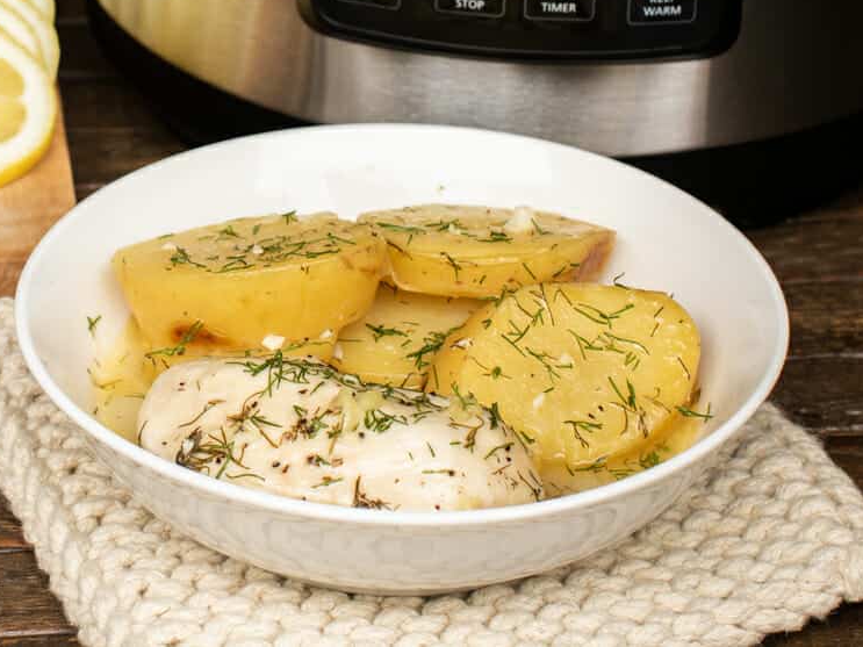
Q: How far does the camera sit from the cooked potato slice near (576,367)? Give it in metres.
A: around 0.642 metres
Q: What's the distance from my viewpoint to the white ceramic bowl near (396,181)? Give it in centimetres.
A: around 72.6 centimetres
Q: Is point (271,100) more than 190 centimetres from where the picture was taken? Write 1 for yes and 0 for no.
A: 0
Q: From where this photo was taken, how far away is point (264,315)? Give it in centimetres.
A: around 65.9 centimetres
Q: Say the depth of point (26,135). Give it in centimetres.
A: around 80.2 centimetres
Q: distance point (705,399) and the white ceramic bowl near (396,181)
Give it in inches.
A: around 4.3 inches
